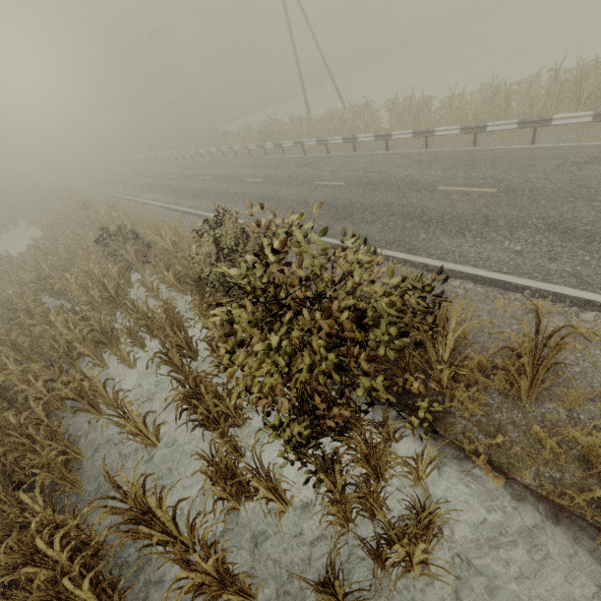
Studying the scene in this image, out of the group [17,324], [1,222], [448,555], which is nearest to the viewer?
[448,555]

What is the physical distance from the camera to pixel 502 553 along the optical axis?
4.05 meters

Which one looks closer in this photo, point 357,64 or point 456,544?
point 456,544

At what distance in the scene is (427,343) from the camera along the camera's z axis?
4.83 m

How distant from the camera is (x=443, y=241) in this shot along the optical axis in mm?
8397

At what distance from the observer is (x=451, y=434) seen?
506cm

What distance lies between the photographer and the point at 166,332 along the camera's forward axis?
756cm

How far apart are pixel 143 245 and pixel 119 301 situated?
3.50m

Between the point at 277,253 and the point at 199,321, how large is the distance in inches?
193

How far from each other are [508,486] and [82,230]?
73.3ft

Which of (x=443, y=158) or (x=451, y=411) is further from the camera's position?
(x=443, y=158)

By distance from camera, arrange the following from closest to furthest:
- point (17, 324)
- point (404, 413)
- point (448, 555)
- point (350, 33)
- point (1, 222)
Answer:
point (448, 555) < point (404, 413) < point (17, 324) < point (1, 222) < point (350, 33)

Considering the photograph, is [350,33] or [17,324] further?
[350,33]

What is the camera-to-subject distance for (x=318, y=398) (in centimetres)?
443

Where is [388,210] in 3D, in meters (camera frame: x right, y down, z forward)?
(2.87, -2.95, 10.47)

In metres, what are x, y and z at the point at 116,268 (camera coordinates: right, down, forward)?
(-7.18, -1.26, 12.16)

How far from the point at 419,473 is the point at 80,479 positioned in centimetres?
649

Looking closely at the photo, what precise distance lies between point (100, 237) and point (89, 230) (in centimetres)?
386

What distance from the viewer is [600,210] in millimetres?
7431
